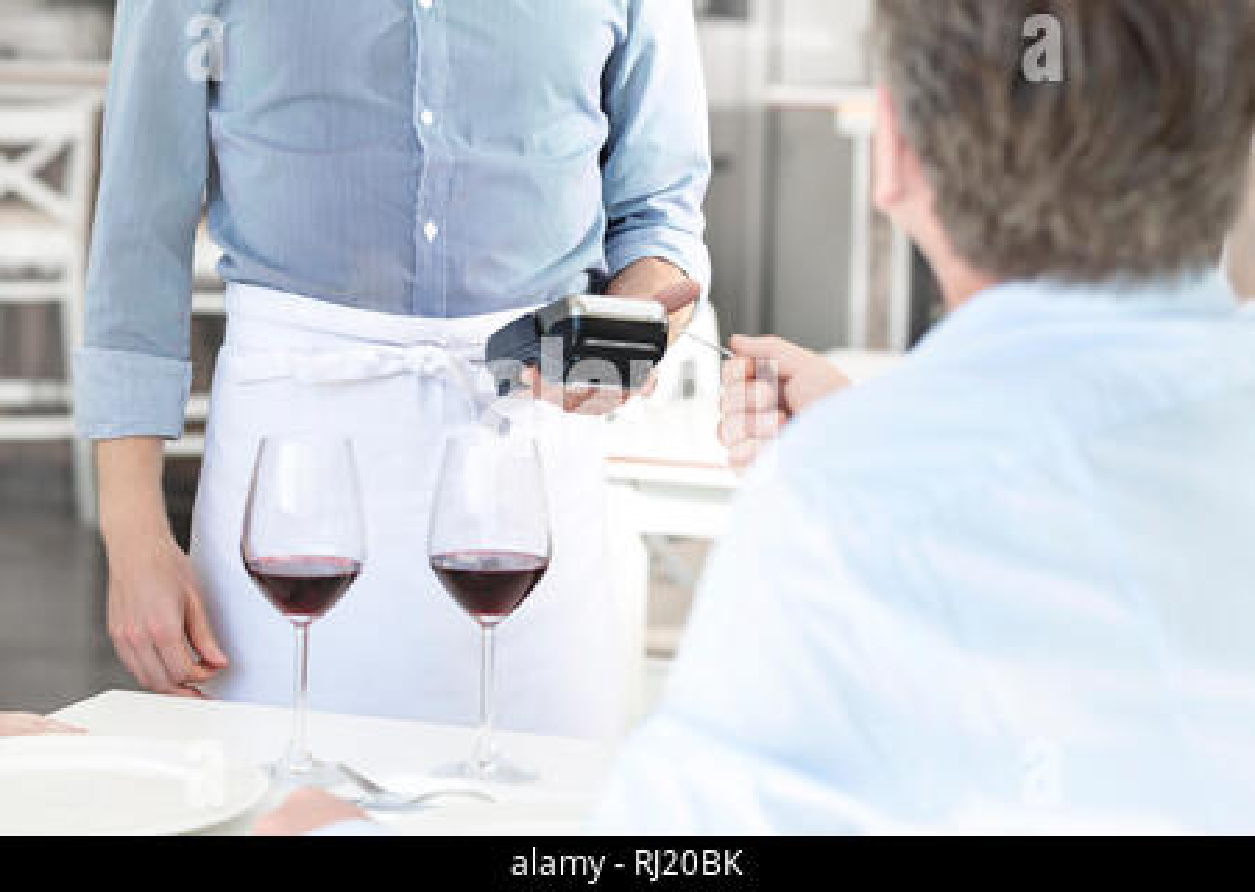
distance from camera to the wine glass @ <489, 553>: 7 ft.
